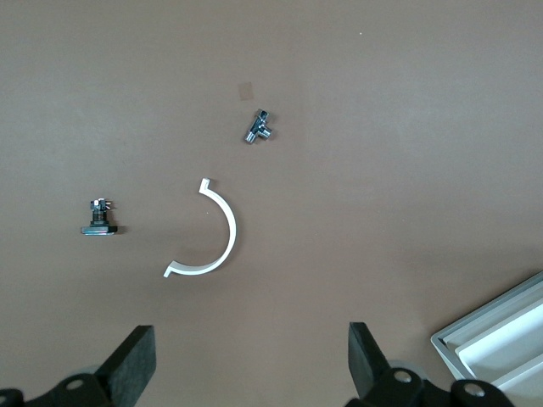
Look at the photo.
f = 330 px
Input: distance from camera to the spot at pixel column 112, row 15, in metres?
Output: ~0.558 metres
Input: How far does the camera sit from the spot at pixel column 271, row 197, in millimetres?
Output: ~594 millimetres
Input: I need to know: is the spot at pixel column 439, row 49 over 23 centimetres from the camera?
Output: yes
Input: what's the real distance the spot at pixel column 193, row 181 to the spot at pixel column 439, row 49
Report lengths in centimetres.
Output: ~48.0 centimetres
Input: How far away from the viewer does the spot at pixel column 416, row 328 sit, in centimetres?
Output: ~62.0 centimetres
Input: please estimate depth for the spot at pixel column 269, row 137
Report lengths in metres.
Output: ~0.579 metres
